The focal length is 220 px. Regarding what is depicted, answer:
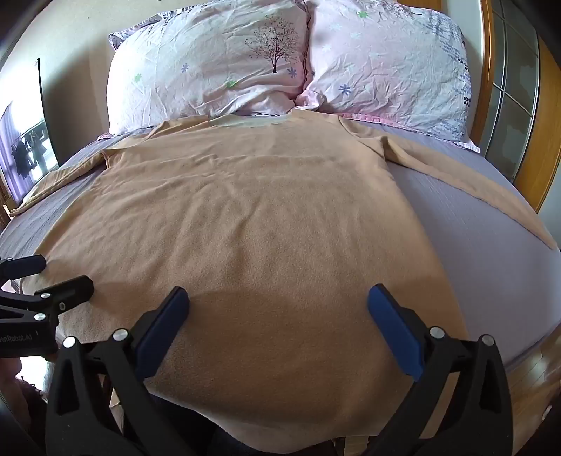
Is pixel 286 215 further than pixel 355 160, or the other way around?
pixel 355 160

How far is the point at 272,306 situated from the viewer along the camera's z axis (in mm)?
116

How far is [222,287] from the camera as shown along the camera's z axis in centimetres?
12.4

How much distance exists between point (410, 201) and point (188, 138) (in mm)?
330

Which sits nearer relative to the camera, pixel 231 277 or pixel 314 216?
pixel 231 277

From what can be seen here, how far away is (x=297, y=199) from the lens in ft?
0.617

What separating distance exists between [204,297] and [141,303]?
43 millimetres

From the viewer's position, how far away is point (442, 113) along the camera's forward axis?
0.341m

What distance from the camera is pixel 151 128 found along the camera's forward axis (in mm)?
411

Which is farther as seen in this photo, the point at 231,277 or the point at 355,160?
the point at 355,160

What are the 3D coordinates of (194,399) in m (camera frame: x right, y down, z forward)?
(-0.042, 0.084, 0.076)

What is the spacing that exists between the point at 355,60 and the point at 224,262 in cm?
45.6

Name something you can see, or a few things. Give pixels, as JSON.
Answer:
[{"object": "window", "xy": [24, 151]}]

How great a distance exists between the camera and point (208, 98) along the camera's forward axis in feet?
1.241

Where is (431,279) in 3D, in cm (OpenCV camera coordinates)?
(10.9, 3.6, 12.3)

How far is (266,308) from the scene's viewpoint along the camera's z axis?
116mm

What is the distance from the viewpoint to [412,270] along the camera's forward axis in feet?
0.428

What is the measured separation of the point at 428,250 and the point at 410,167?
6.46 inches
